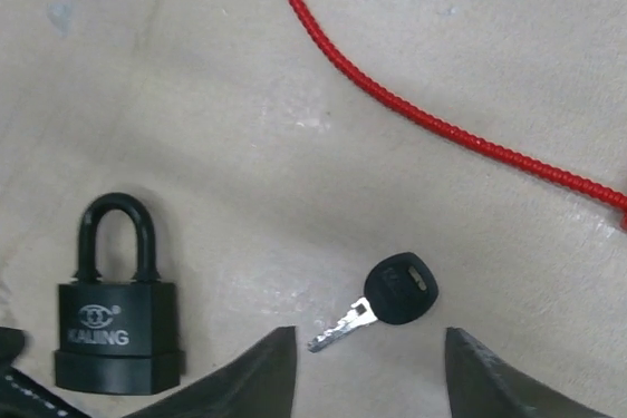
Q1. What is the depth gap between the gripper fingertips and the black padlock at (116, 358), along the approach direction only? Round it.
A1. 3 cm

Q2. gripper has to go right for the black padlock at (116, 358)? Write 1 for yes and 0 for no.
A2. 0

